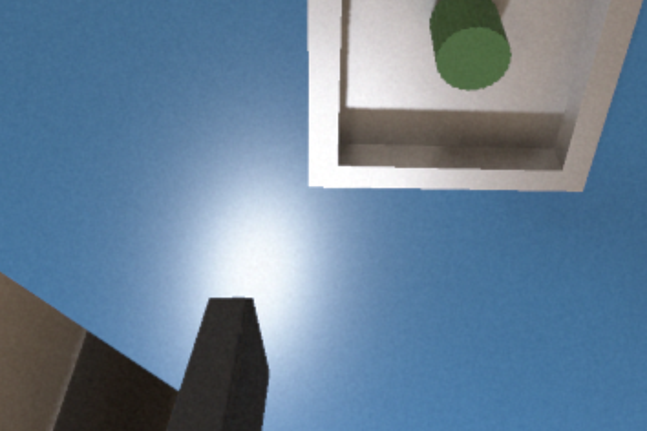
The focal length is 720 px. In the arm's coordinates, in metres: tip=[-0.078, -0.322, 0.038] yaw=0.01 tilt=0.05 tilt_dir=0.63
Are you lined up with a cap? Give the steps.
Cap: pixel (468, 41)
Spot straight below the gripper: (419, 29)
Gap right in the image ≈ 0.010 m
Gap up in the image ≈ 0.007 m
Image right, in the arm's axes = (cos(yaw), sin(yaw)) = (cos(0.01), sin(0.01)) = (1.000, 0.010)
Image up, in the arm's axes = (-sin(yaw), cos(yaw)) = (-0.010, 1.000)
Move = gap right × image right + gap up × image up = 0.010 × (1.000, 0.010) + 0.007 × (-0.010, 1.000) = (0.010, 0.007) m
Goal = tip + move = (-0.078, -0.322) + (0.010, 0.007) = (-0.068, -0.315) m
Length of the move = √(0.010² + 0.007²) = 0.012 m
Lined up (within 0.02 m)? 0.012 < 0.02, so yes
